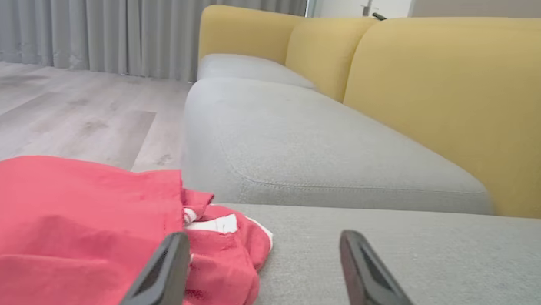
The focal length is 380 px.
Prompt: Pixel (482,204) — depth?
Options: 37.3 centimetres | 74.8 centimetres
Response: 74.8 centimetres

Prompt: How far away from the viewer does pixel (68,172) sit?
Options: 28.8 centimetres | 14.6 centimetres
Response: 28.8 centimetres

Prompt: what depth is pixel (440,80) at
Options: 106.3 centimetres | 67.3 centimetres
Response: 106.3 centimetres

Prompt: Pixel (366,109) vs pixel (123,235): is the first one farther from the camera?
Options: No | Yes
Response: Yes

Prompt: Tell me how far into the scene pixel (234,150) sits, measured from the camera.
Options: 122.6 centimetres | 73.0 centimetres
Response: 73.0 centimetres

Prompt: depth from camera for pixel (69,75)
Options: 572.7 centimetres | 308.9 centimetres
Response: 308.9 centimetres

